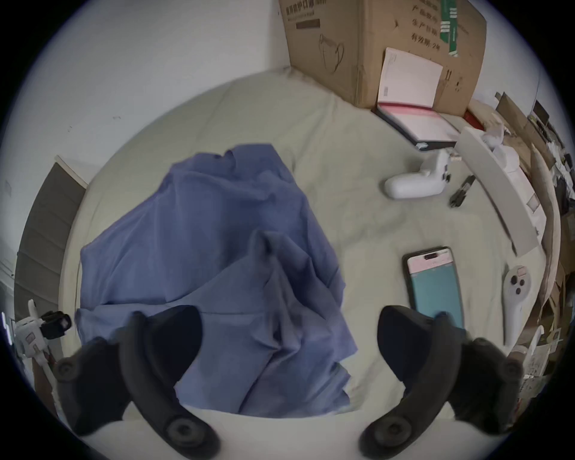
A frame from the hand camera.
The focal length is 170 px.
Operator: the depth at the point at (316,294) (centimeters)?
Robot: 15.7 cm
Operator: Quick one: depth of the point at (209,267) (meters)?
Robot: 0.183 m
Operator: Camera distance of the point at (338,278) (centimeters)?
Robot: 16.5 cm
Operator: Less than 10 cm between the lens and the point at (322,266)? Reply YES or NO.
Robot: NO
